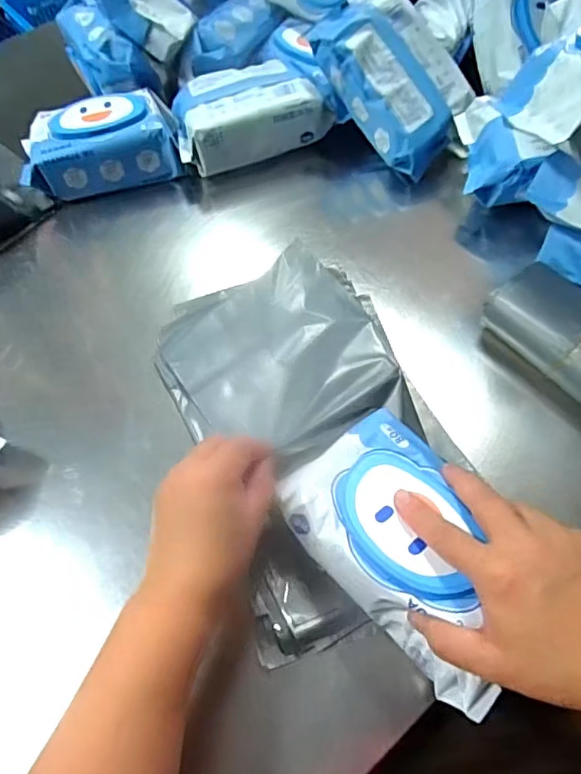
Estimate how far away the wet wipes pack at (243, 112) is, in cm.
66.7
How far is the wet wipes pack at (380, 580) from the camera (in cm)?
37.0
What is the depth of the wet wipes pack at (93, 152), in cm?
66.9
